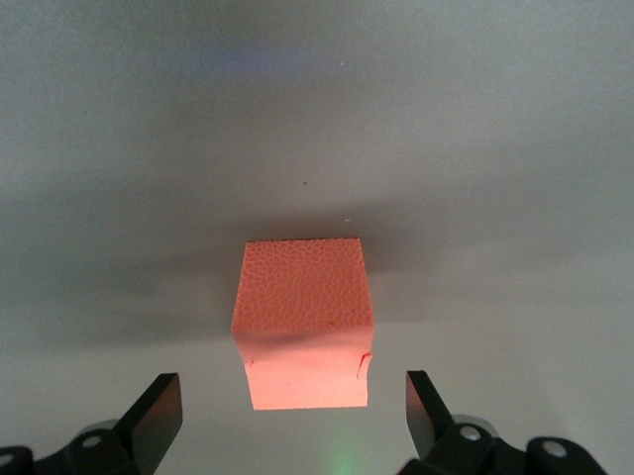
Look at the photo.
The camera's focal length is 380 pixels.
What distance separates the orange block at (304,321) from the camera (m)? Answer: 0.166 m
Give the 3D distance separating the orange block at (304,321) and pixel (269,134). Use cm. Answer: 8.3 cm
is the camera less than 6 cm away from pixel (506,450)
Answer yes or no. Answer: No
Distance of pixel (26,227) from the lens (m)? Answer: 0.202 m
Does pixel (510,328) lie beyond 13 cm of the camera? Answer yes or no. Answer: Yes
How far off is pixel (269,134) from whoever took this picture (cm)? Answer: 16.8 cm
